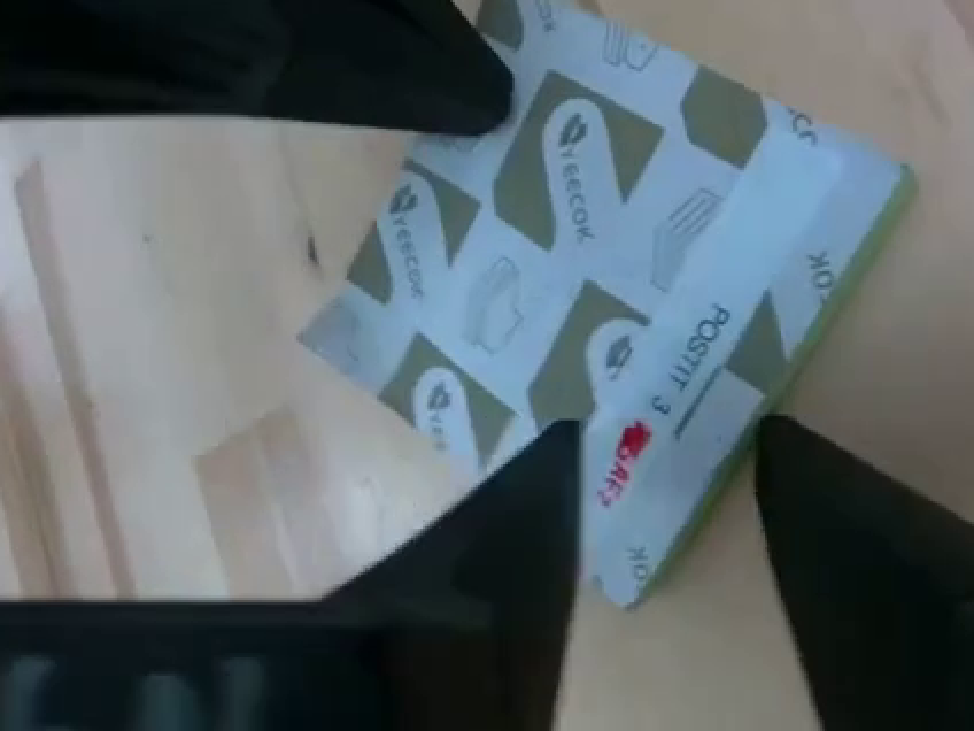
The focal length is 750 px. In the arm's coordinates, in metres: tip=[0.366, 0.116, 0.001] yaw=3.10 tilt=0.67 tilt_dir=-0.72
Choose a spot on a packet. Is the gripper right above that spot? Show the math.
Packet: at (598, 295)
Going straight down, the gripper lands at: (674, 445)
Error right in the image ~ -0.013 m
Error up in the image ~ 0.022 m
Image right, in the arm's axes = (cos(yaw), sin(yaw)) = (cos(3.10), sin(3.10)) = (-0.999, 0.042)
Image up, in the arm's axes = (-sin(yaw), cos(yaw)) = (-0.042, -0.999)
Move = error right * image right + error up * image up = -0.013 * (-0.999, 0.042) + 0.022 * (-0.042, -0.999) = (0.012, -0.023) m
New position = tip + move = (0.366, 0.116) + (0.012, -0.023) = (0.378, 0.093) m
Distance to move = sqrt(0.012**2 + (-0.023)**2) = 0.026 m
Lined up (within 0.02 m)? 0.026 >= 0.02, so no
